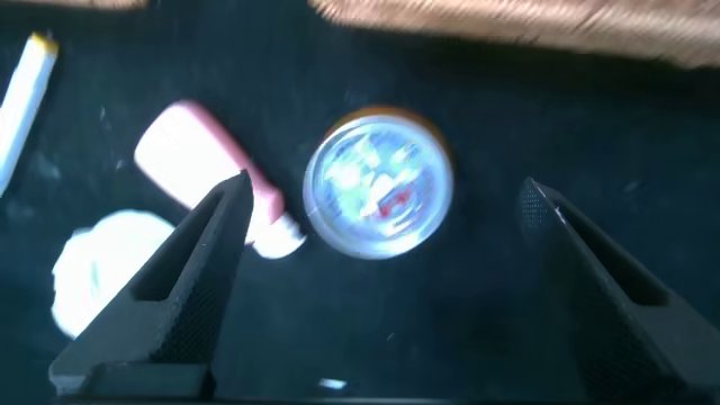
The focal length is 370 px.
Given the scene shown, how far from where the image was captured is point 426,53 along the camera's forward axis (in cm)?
21.4

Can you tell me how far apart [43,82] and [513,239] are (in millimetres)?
334

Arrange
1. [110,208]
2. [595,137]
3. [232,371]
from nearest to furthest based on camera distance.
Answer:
[595,137], [110,208], [232,371]

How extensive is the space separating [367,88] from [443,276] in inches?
5.30

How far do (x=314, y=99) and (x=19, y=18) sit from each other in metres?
0.208

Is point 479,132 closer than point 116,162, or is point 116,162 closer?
point 479,132

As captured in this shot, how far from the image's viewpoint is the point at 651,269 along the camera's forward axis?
231 millimetres

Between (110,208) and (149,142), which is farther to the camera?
(110,208)

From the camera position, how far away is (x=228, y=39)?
227 millimetres

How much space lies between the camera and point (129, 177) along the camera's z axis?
26.5 centimetres

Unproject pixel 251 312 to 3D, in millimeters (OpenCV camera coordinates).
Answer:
(-82, 82, 282)

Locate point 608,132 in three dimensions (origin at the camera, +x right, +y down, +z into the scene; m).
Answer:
(0.147, -0.044, 0.213)

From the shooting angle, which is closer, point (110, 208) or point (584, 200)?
point (584, 200)

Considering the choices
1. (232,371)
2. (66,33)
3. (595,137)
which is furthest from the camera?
(232,371)

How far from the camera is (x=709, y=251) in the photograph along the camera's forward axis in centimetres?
22.3

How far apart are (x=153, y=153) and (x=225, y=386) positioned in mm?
202

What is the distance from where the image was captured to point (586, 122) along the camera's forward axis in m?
0.213

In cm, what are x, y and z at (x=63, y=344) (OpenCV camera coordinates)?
(-25.8, 12.2, 31.8)

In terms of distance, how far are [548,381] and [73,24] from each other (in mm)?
409

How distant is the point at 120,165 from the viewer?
263 millimetres

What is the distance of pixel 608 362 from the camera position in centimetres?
8.0

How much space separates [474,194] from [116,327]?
0.206 m

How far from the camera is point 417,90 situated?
0.723ft
